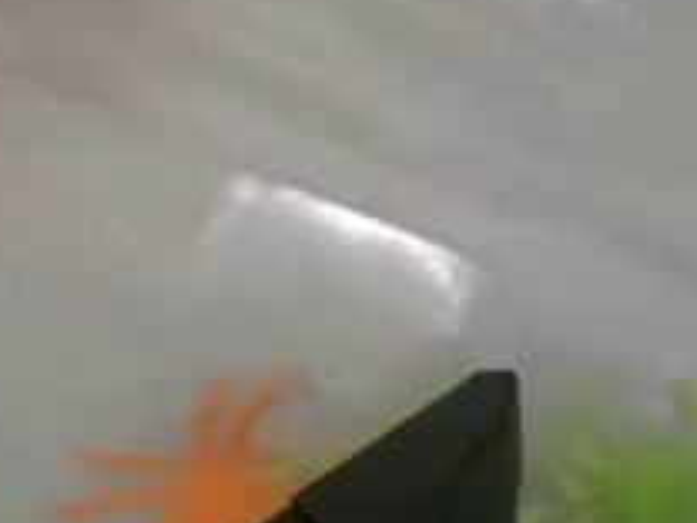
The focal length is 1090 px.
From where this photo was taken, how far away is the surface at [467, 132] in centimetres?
The distance between the lens and the surface at [467, 132] is 15cm.
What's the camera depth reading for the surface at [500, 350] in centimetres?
From the look of it, the surface at [500, 350] is 14cm from the camera.
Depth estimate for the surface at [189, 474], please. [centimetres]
The camera is separated from the surface at [189, 474] by 14cm.
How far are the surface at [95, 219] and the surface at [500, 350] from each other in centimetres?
As the crow flies, the surface at [95, 219] to the surface at [500, 350] is 5cm.
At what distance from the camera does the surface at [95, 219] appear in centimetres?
The surface at [95, 219] appears at a camera distance of 15cm.
